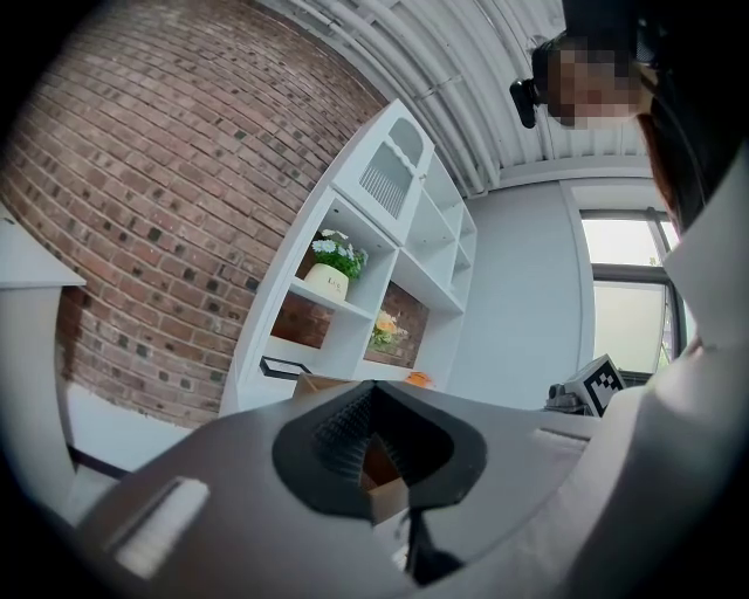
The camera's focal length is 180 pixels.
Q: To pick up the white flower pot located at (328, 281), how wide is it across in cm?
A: 8.1 cm
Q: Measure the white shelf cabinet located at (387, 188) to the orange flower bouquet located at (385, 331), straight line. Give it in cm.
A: 48.0 cm
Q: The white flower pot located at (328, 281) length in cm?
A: 11.6 cm
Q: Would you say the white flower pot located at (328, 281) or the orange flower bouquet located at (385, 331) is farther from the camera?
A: The orange flower bouquet
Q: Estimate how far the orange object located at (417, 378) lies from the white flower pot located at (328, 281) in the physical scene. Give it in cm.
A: 80.9 cm
